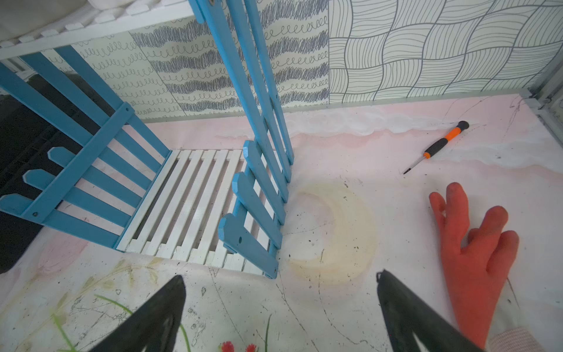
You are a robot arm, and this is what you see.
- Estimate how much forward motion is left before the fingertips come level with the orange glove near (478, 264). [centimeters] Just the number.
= 9.0
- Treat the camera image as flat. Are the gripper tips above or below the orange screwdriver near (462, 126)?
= Below.
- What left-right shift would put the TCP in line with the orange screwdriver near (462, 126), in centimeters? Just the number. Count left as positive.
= -30.7
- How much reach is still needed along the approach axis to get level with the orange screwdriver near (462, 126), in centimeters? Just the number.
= 26.9
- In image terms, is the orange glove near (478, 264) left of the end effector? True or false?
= False.
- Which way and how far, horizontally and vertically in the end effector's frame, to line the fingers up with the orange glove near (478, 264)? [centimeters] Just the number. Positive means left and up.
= -21.8, -9.3
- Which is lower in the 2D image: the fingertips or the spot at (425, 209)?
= The fingertips.
